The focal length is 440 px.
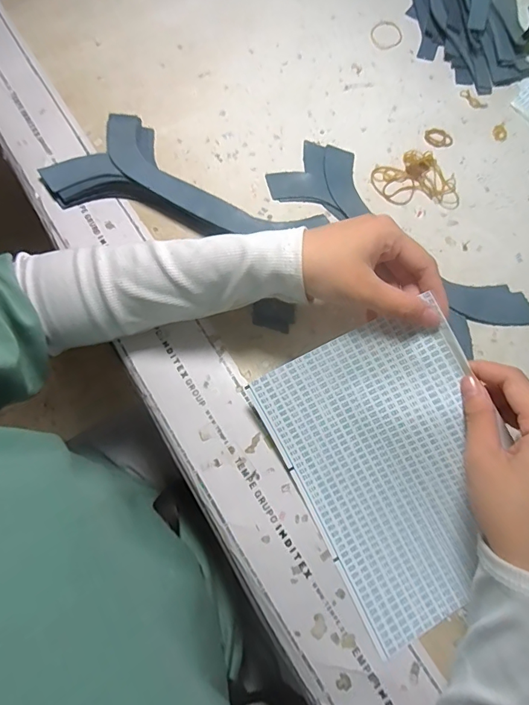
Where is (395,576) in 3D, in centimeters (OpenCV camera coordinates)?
(9.3, 15.5, 32.2)

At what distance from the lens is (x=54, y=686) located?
18.6 cm

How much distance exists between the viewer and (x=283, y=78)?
0.43m

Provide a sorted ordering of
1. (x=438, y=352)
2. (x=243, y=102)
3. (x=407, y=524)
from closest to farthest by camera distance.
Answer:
(x=438, y=352) → (x=407, y=524) → (x=243, y=102)

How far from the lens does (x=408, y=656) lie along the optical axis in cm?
31.0

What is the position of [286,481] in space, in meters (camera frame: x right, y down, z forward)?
(0.018, 0.093, 0.339)

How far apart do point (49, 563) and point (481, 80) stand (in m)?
0.54

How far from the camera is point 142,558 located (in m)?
0.27

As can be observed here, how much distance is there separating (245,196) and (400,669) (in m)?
0.38

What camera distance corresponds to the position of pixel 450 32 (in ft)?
1.38

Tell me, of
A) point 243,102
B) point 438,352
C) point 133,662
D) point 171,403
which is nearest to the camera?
point 133,662

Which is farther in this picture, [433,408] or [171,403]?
[171,403]

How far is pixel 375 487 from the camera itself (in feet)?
1.06

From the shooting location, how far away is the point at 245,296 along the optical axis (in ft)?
0.99

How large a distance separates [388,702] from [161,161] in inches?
18.01

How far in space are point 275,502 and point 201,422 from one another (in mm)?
81

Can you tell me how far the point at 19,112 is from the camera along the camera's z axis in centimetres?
42.1

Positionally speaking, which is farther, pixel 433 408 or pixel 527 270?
pixel 527 270

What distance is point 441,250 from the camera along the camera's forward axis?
0.38 metres

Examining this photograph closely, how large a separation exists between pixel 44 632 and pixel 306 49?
1.703 ft

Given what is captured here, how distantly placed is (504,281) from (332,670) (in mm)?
324

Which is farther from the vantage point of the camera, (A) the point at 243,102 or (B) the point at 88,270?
(A) the point at 243,102

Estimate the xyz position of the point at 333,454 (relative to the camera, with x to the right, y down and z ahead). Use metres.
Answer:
(0.051, 0.072, 0.326)
